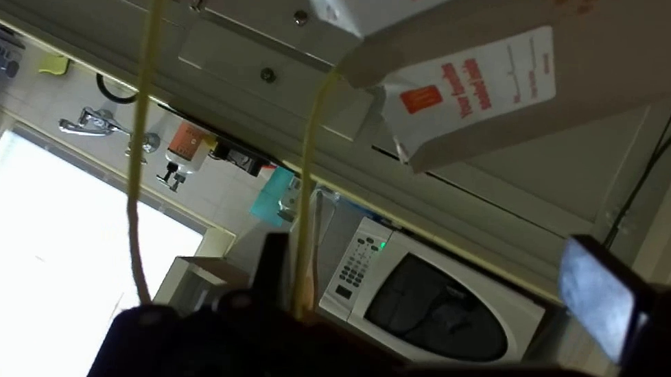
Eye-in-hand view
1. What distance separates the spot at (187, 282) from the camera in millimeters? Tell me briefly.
Looks like 1388mm.
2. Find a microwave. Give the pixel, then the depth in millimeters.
(436, 306), 1158mm
